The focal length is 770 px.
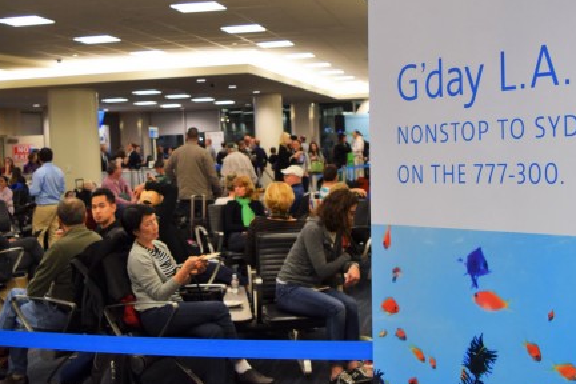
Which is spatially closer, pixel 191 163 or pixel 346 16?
pixel 191 163

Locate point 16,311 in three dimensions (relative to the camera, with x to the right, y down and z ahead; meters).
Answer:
(-1.79, 0.78, 5.08)

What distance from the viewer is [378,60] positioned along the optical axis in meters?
2.01

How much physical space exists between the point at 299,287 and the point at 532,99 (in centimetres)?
361

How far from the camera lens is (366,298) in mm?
7984

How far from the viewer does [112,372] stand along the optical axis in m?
4.51

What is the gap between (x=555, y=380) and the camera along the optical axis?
175cm

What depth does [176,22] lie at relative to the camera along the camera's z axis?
12.3 m

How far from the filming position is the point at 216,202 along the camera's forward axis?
9.20 metres

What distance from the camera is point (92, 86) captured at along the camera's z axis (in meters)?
18.6

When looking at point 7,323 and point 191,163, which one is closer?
point 7,323

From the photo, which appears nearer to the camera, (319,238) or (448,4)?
(448,4)

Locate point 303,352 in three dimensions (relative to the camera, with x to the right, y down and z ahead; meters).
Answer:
(0.05, 0.58, 2.84)

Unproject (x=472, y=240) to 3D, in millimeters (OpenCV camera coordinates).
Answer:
(443, 115, 1878)

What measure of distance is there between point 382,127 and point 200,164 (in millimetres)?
8497

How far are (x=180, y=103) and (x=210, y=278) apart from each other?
23903 millimetres

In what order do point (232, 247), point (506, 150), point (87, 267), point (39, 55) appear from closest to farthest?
point (506, 150) → point (87, 267) → point (232, 247) → point (39, 55)

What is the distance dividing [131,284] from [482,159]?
3274 mm

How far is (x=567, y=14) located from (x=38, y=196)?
9169 millimetres

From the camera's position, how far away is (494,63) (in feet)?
5.90

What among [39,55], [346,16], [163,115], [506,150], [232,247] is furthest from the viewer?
[163,115]

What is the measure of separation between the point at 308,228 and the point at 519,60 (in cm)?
350

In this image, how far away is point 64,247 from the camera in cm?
515
